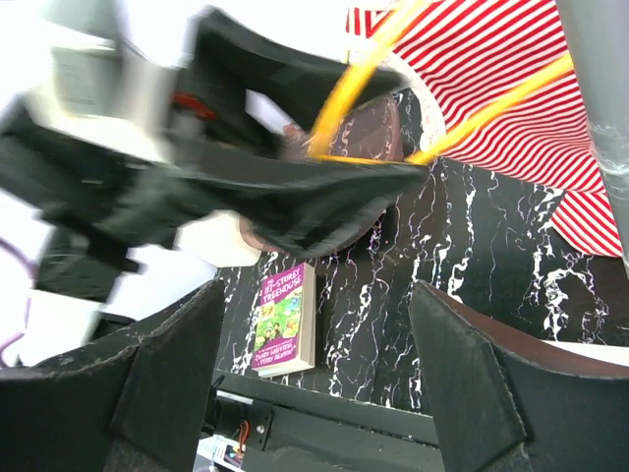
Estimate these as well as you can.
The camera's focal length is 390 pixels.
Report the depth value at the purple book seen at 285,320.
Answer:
29.4 in
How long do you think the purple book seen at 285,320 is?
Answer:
8.2 in
